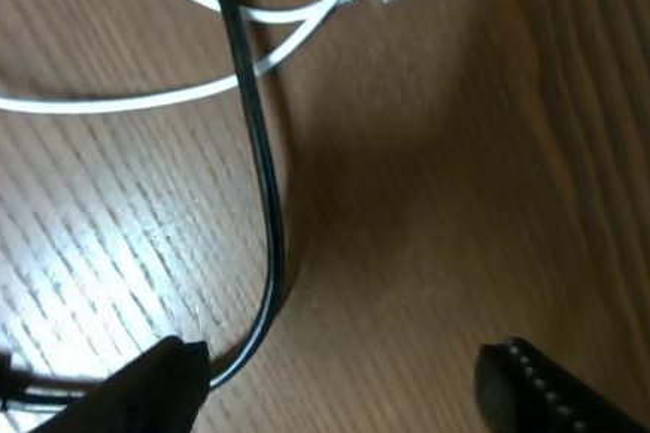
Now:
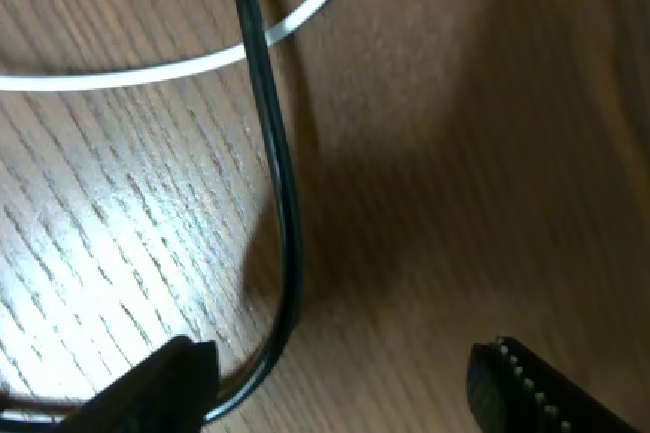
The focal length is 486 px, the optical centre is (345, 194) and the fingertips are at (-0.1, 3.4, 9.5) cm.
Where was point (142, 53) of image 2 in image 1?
[151, 81]
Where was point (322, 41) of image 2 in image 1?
[301, 71]
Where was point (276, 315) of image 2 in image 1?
[262, 303]
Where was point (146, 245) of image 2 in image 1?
[153, 242]
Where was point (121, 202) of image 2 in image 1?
[131, 206]
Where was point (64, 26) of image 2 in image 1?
[87, 60]
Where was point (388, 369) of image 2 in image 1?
[359, 349]
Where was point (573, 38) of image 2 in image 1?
[507, 68]
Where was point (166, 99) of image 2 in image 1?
[170, 120]
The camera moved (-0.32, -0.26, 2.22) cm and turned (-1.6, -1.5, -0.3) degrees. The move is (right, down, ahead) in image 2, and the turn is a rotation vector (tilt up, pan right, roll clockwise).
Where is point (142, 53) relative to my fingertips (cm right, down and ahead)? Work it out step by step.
Same point in image 1: (151, 81)
Lens distortion: small
Corrected for the turn = (151, 81) rotated by (1.6, 1.5, 0.3) degrees = (165, 67)
Parallax in x = 165 - 142 = 23 px
Pixels from centre = 165 - 345 = -180 px
Depth = (focal length * move right - pixels from centre * move ahead) / parallax = (486 * (-0.32) - (-180) * 2.22) / 23 = (-155.52 - (-399.6)) / 23 = 244.08 / 23 = 10.6 cm
Right of the camera = (x - centre x) * depth / focal length = (142 - 345) * 10.6 / 486 = -4.4 cm
Down from the camera = (y - centre y) * depth / focal length = (53 - 194) * 10.6 / 486 = -3.1 cm
From the fingertips = (right, down, depth) - fingertips = (-4.4, -3.1, 10.6) - (-0.1, 3.4, 9.5) = (-4.3, -6.5, 1.1) cm
Between the fingers? no
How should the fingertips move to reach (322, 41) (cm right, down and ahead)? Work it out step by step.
Same point in image 1: (301, 71)
Lens distortion: small
Corrected for the turn = (301, 71) rotated by (1.6, 1.5, 0.3) degrees = (314, 57)
Parallax in y = 57 - 41 = 16 px
Pixels from centre = 57 - 194 = -137 px
Depth = (focal length * move down - pixels from centre * move ahead) / parallax = (486 * (-0.26) - (-137) * 2.22) / 16 = (-126.36 - (-304.14)) / 16 = 177.78 / 16 = 11.1 cm
Right of the camera = (x - centre x) * depth / focal length = (322 - 345) * 11.1 / 486 = -0.5 cm
Down from the camera = (y - centre y) * depth / focal length = (41 - 194) * 11.1 / 486 = -3.5 cm
From the fingertips = (right, down, depth) - fingertips = (-0.5, -3.5, 11.1) - (-0.1, 3.4, 9.5) = (-0.4, -6.9, 1.6) cm
Between the fingers? no
